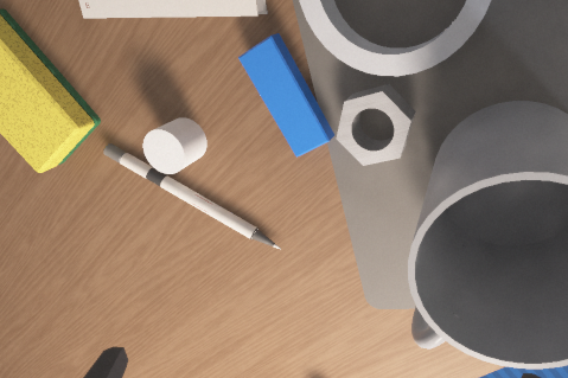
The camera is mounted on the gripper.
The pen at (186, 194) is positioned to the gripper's left.
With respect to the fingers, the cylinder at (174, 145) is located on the left.
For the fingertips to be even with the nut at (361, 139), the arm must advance 6.9 inches.
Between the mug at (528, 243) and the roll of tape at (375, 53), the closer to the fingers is the roll of tape.
